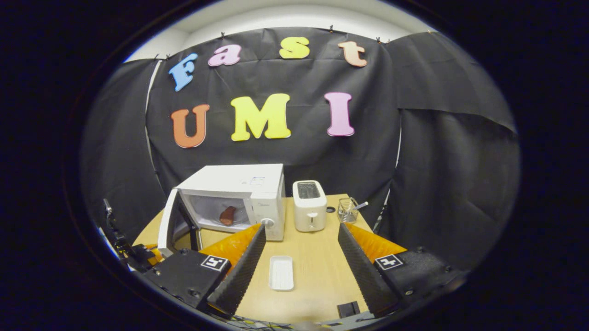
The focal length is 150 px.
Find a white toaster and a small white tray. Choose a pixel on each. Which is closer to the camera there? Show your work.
White toaster: pixel (309, 198), depth ≈ 57.2 cm
Small white tray: pixel (281, 278), depth ≈ 33.0 cm
Depths: 33.0 < 57.2
Closer to the camera: small white tray
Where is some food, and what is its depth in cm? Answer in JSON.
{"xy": [226, 217], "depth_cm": 55.6}
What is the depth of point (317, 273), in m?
0.353
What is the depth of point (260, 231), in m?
0.127
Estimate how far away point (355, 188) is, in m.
0.962
